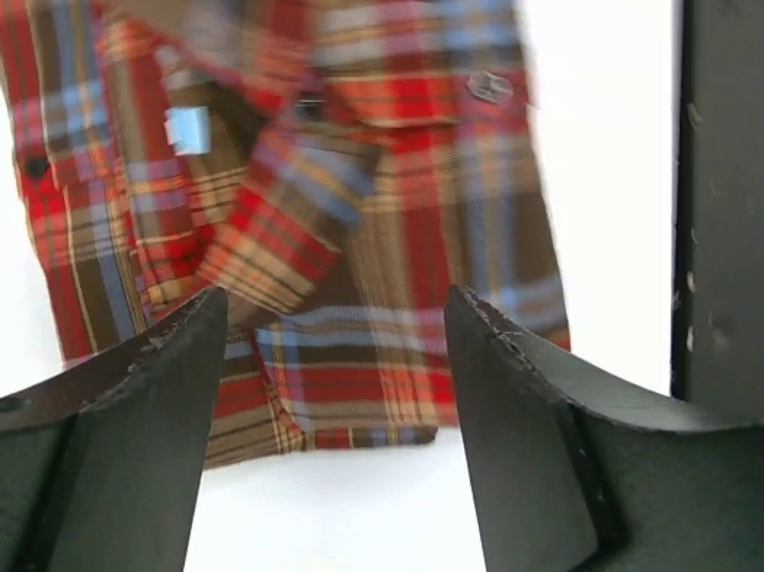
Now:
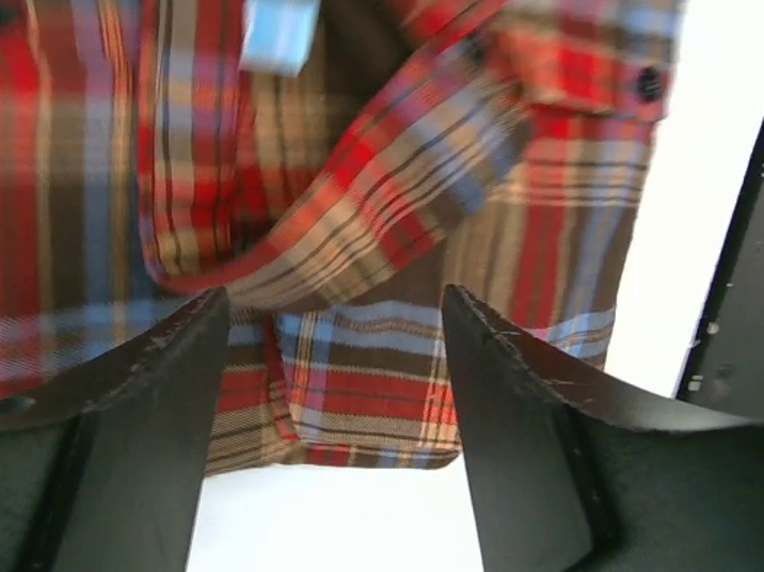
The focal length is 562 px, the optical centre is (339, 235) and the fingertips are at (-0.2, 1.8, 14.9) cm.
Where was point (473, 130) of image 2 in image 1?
[322, 165]
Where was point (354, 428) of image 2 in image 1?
[333, 413]
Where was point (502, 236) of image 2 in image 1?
[390, 239]
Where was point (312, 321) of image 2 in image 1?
[278, 331]
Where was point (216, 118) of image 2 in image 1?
[170, 199]
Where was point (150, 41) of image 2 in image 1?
[118, 159]
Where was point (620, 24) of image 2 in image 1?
[445, 48]
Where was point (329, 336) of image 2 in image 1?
[295, 342]
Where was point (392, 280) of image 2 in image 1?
[318, 289]
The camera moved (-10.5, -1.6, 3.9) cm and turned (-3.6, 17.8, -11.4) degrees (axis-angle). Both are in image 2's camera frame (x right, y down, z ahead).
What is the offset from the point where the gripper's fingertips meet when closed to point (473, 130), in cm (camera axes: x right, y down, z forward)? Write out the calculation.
Same point in image 1: (322, 165)
Lens distortion: small
With the camera's turn undone = (322, 165) rotated by (3.6, -17.8, 11.4) degrees = (159, 103)
Parallax in x = 159 - 473 = -314 px
Pixels from centre = 159 - 339 = -180 px
Depth = (focal length * move right - pixels from centre * move ahead) / parallax = (562 * (-10.5) - (-180) * 3.9) / (-314) = (-5901 - (-702)) / (-314) = -5199 / (-314) = 16.6 cm
Right of the camera = (x - centre x) * depth / focal length = (473 - 339) * 16.6 / 562 = 4.0 cm
Down from the camera = (y - centre y) * depth / focal length = (130 - 235) * 16.6 / 562 = -3.1 cm
From the fingertips = (right, down, depth) - fingertips = (4.0, -3.1, 16.6) - (-0.2, 1.8, 14.9) = (4.2, -4.9, 1.7) cm
Between the fingers? no
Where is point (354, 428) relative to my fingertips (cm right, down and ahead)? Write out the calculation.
Same point in image 1: (333, 413)
Lens distortion: small
With the camera's turn undone = (333, 413) rotated by (3.6, -17.8, 11.4) degrees = (121, 362)
Parallax in x = 121 - 354 = -233 px
Pixels from centre = 121 - 339 = -218 px
Depth = (focal length * move right - pixels from centre * move ahead) / parallax = (562 * (-10.5) - (-218) * 3.9) / (-233) = (-5901 - (-850.2)) / (-233) = -5050.8 / (-233) = 21.7 cm
Right of the camera = (x - centre x) * depth / focal length = (354 - 339) * 21.7 / 562 = 0.6 cm
Down from the camera = (y - centre y) * depth / focal length = (428 - 235) * 21.7 / 562 = 7.5 cm
From the fingertips = (right, down, depth) - fingertips = (0.6, 7.5, 21.7) - (-0.2, 1.8, 14.9) = (0.8, 5.7, 6.8) cm
Between the fingers? no
